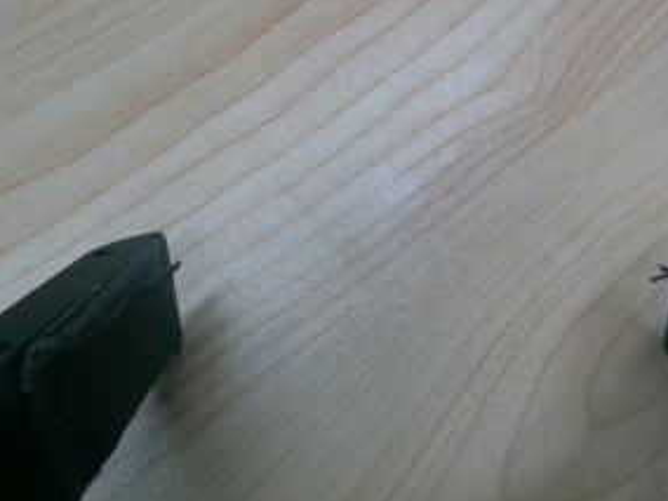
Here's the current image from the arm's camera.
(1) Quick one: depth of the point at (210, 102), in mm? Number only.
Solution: 123
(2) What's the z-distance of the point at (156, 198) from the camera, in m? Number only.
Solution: 0.114
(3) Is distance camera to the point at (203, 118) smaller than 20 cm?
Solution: yes
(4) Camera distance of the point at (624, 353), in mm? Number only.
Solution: 92
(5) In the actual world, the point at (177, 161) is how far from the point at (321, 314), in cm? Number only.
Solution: 4.8
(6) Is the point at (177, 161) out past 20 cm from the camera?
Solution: no
